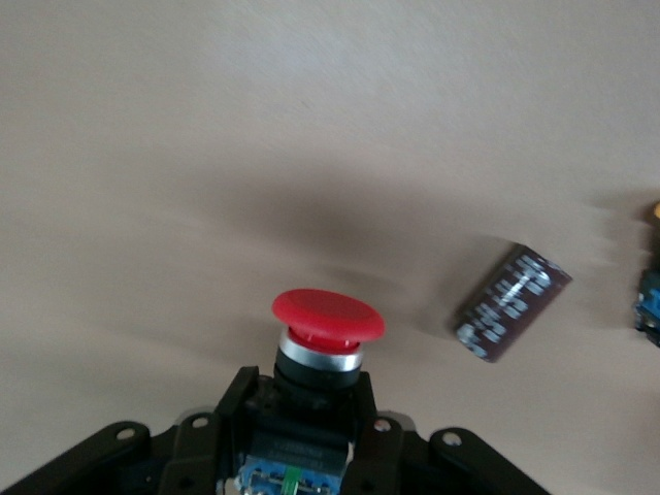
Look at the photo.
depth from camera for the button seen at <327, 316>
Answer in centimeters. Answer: 14.0
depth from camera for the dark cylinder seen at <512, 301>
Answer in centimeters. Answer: 20.3
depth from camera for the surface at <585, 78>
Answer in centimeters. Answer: 19.3
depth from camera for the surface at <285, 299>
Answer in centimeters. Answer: 14.7
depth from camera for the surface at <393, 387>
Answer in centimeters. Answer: 25.1
